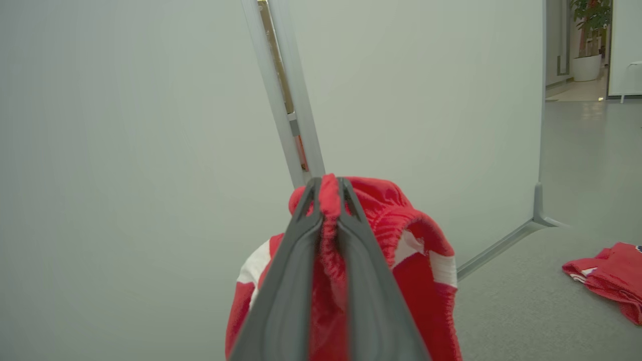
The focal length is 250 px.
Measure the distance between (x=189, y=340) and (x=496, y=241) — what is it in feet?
3.487

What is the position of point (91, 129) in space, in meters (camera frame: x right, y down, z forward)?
(-0.422, -0.077, 0.433)

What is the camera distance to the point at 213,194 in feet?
1.747

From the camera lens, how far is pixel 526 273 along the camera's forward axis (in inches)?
19.77

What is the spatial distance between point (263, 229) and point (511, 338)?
51.3cm

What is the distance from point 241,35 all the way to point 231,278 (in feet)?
1.786

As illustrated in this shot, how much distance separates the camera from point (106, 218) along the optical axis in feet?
1.529

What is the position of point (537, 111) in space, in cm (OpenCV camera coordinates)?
(78.6, -21.9, 86.2)

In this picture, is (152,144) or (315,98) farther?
(315,98)

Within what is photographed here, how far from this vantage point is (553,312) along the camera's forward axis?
0.400 m

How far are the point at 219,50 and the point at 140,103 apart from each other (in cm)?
18.2

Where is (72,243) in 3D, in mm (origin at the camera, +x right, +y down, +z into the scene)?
(-485, 142, 452)

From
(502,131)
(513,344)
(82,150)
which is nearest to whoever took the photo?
(513,344)

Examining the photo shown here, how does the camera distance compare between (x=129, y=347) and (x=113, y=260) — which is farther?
(x=129, y=347)

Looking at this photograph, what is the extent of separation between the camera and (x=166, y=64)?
1.500 feet

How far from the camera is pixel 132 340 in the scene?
0.524 meters

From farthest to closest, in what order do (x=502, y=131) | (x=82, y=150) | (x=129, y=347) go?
(x=502, y=131)
(x=129, y=347)
(x=82, y=150)

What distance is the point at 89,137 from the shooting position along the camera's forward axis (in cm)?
43.4

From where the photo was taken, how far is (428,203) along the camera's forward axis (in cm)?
74.9

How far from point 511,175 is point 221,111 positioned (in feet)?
3.230

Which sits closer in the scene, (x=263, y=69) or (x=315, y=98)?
(x=263, y=69)

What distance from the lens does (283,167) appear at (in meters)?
0.579

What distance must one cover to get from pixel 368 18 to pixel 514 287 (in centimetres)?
66.3
